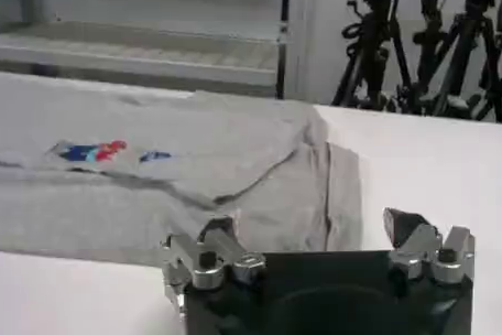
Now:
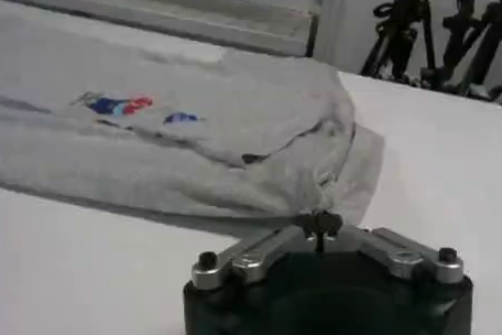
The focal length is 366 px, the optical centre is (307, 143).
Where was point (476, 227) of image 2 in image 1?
[483, 278]
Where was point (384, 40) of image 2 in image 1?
[356, 62]
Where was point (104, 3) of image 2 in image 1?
[60, 53]
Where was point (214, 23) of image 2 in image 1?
[179, 62]
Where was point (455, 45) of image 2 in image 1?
[427, 59]
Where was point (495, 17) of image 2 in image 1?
[464, 28]
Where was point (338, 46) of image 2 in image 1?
[311, 71]
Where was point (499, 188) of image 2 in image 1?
[500, 223]
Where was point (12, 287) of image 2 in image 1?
out of view
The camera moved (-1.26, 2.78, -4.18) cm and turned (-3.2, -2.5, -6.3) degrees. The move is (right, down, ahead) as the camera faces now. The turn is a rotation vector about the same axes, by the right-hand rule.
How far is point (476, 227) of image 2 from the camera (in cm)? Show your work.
Match in image 1: (483, 278)
Lens distortion: small
With the camera's turn undone = (483, 278) rotated by (3.2, 2.5, 6.3) degrees = (484, 277)
Disparity in y = 277 - 227 = 50 px
Pixels from centre = 277 - 143 = 134 px
Depth = (focal length * move down - pixels from centre * move ahead) / disparity = (366 * 2.78 - 134 * (-4.18)) / 50 = (1017.48 - (-560.12)) / 50 = 1577.6 / 50 = 31.6 cm
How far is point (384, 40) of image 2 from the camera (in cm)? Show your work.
Match in image 1: (356, 62)
Lens distortion: small
With the camera's turn undone = (356, 62) rotated by (3.2, 2.5, 6.3) degrees = (383, 47)
Disparity in y = 47 - 40 = 7 px, too small to triangulate
Depth by eye: about 102.0 cm
